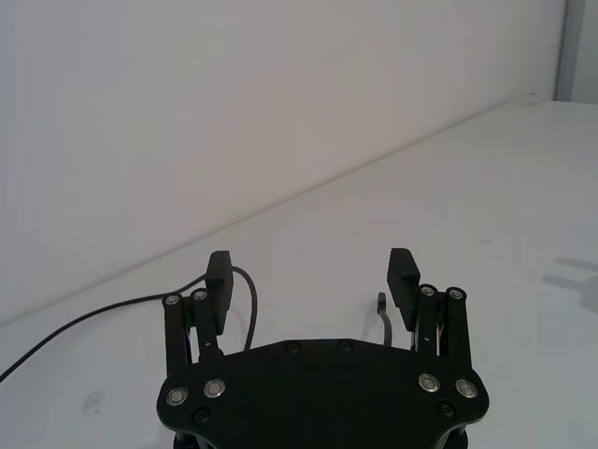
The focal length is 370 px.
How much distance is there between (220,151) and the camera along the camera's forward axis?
53.5 centimetres

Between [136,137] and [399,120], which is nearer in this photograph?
[136,137]

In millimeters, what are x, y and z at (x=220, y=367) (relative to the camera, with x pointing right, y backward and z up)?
(-24, -115, -44)

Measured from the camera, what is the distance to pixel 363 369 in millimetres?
112

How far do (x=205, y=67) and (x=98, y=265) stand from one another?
30.3 centimetres

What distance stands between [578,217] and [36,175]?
2.105 feet

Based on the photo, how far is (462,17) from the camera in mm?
679

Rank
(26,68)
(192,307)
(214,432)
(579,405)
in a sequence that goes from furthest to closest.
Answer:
1. (26,68)
2. (579,405)
3. (192,307)
4. (214,432)

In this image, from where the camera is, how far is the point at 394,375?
0.11m

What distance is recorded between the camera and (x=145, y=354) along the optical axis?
15.78 inches

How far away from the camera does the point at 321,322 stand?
0.37 m

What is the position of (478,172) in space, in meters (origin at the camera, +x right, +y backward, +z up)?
(0.282, -0.571, 0.084)

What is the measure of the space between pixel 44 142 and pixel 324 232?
0.36m

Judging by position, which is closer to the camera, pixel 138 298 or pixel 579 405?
pixel 579 405

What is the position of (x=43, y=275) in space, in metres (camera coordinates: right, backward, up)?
(-0.328, -0.469, -0.063)

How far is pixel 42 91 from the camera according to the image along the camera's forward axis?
403 mm

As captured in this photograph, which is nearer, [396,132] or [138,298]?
[138,298]

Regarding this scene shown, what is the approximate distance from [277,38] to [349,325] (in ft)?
1.32

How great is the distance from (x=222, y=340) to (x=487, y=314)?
0.26 metres

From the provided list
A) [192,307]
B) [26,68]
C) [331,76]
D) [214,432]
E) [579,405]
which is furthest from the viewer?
[331,76]

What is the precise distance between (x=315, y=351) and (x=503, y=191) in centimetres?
49.5

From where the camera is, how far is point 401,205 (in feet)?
1.75

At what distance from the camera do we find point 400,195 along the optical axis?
556 millimetres
